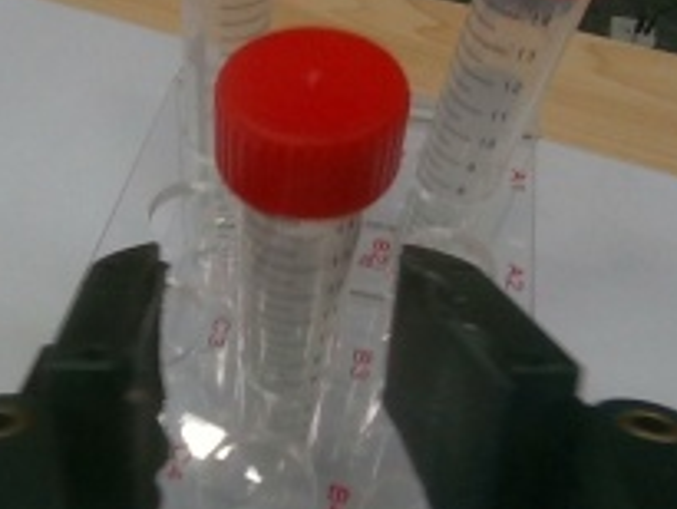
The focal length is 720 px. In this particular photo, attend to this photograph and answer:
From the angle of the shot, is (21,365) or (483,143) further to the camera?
(21,365)

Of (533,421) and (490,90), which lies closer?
(533,421)

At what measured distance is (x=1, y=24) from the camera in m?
0.27

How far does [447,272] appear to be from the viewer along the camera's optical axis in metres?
0.10

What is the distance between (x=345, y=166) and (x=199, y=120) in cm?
7.3

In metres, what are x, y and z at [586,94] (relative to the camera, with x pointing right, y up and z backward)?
(0.097, 0.064, -0.311)

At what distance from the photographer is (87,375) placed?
69 millimetres

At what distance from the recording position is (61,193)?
225 mm

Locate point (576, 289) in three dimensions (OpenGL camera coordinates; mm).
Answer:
(68, -10, -225)

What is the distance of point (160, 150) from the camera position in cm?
24.0

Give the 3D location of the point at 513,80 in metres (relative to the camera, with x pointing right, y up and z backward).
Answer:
(0.027, 0.028, -0.123)

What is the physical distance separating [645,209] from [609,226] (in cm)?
1.5

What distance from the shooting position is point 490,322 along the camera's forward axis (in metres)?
0.09

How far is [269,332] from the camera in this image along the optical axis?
0.10 meters

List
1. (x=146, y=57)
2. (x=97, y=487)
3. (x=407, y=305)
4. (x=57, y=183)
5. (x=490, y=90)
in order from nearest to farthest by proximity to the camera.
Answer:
1. (x=97, y=487)
2. (x=407, y=305)
3. (x=490, y=90)
4. (x=57, y=183)
5. (x=146, y=57)

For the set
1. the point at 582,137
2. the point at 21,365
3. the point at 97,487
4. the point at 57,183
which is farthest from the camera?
the point at 582,137

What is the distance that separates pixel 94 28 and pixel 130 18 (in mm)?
42

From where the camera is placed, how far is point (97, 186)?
0.23 meters

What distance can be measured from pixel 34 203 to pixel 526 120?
0.516ft

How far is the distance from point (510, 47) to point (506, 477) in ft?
0.23

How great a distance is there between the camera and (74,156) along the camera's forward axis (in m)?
0.23

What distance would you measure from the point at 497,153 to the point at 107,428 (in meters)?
0.09

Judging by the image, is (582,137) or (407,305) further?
(582,137)
